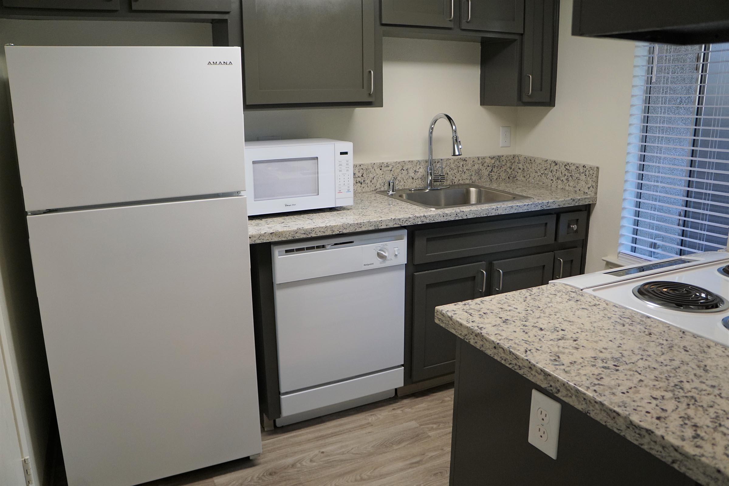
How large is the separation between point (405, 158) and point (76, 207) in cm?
175

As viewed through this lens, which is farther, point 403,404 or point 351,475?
point 403,404

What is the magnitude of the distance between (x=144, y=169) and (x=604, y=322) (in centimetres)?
141

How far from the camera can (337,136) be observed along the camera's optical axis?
287 centimetres

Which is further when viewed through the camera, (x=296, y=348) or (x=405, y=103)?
(x=405, y=103)

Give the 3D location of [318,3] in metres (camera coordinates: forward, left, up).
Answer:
(2.35, 0.19, 0.99)

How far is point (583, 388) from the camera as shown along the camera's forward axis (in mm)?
955

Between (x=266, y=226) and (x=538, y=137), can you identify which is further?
(x=538, y=137)

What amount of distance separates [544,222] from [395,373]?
104cm

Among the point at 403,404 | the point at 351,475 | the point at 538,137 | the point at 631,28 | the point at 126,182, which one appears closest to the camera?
the point at 631,28

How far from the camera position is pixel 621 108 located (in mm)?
2734

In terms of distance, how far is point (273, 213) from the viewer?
234 cm

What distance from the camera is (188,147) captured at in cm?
184

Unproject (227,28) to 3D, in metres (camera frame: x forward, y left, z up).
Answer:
(2.20, 0.53, 0.83)

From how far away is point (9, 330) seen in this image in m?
1.80

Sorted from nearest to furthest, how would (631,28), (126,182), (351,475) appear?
(631,28), (126,182), (351,475)

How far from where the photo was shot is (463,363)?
1343 millimetres

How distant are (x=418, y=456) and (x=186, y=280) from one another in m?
1.15

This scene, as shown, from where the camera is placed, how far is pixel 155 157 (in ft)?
5.93

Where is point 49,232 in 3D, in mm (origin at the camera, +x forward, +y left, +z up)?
(1735, 966, 31)

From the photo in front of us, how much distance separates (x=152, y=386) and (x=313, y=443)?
2.39 ft

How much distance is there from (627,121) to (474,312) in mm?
1875

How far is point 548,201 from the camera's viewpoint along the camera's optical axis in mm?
2709
